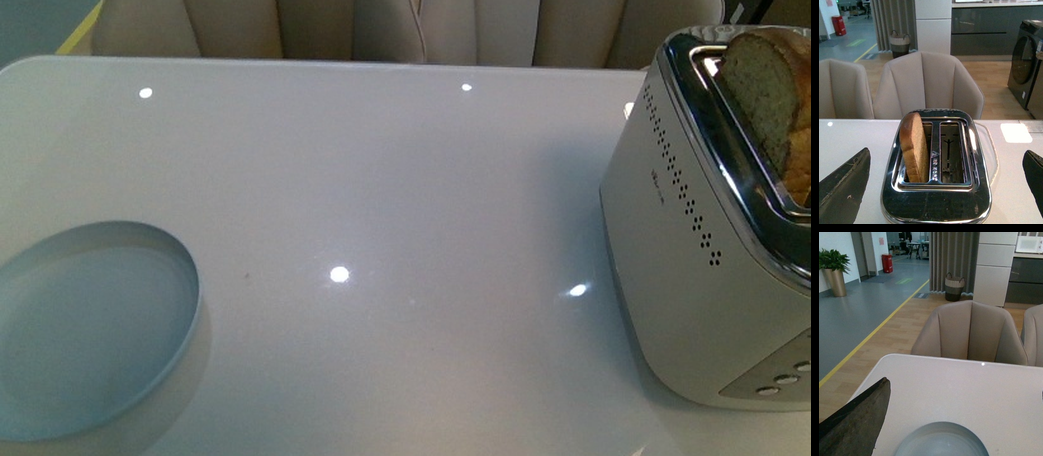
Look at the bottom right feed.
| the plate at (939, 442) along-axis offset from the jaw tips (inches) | 7 |
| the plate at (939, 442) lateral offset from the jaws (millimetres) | 30 to the left |
